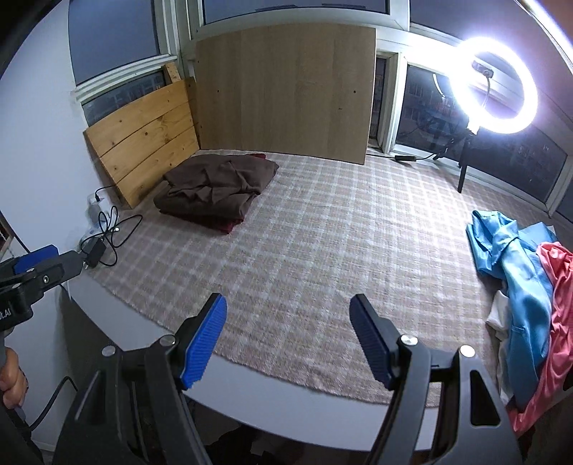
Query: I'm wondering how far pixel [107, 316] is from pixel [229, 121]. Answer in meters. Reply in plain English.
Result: 0.659 m
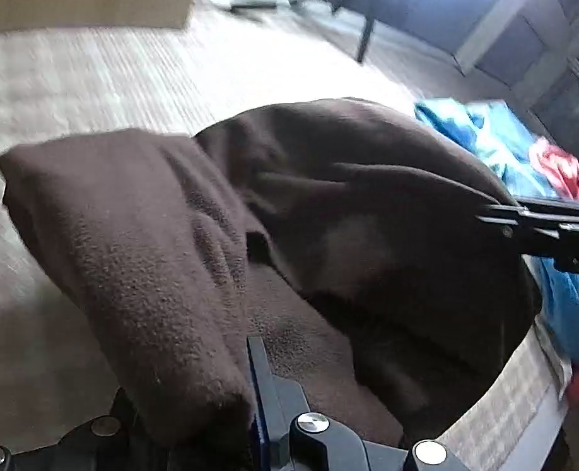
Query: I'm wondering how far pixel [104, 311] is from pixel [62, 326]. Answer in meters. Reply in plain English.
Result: 0.127 m
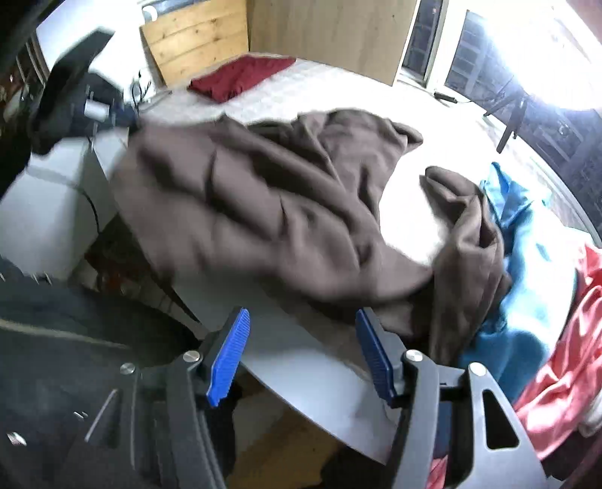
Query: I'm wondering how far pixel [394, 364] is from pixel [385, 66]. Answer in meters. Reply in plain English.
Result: 0.656 m
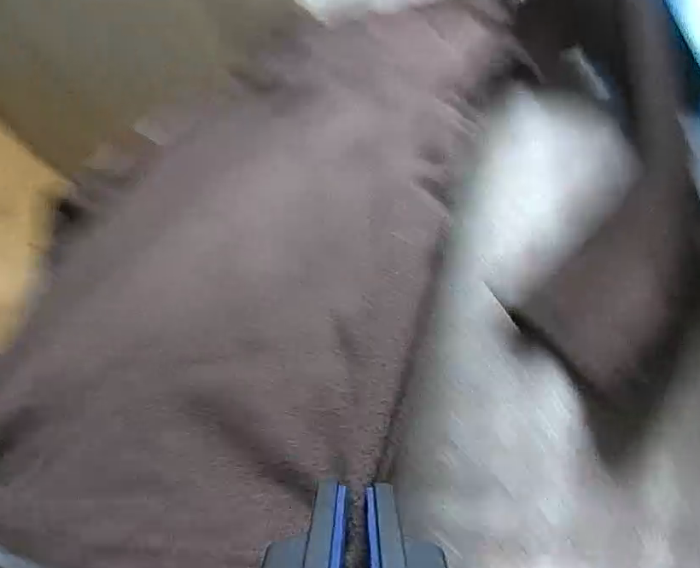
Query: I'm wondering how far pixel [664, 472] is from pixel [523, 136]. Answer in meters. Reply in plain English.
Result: 0.217 m
